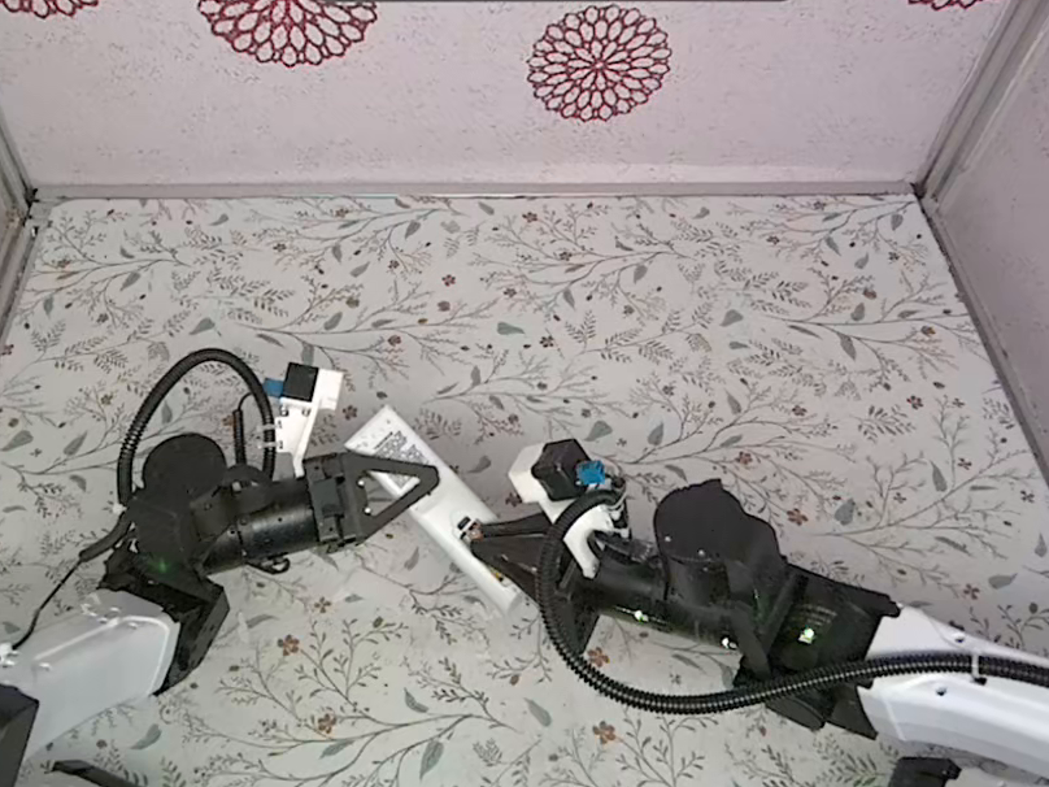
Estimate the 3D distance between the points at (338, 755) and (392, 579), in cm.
15.7
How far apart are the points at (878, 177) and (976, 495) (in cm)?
47.2
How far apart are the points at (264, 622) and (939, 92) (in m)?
0.992
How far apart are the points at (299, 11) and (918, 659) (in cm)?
86.1
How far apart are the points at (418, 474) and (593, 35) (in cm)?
60.3
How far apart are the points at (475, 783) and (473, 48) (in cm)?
76.2
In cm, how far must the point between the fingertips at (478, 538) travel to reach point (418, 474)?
6.7
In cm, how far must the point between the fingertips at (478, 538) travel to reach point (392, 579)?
20.1
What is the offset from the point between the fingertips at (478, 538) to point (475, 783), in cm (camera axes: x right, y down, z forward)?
0.0, 21.9, 5.8
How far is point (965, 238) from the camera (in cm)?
124.8
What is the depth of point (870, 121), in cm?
121.5
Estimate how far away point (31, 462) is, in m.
0.989
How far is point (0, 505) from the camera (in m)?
0.961
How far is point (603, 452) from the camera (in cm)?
99.5
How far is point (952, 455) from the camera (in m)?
0.998
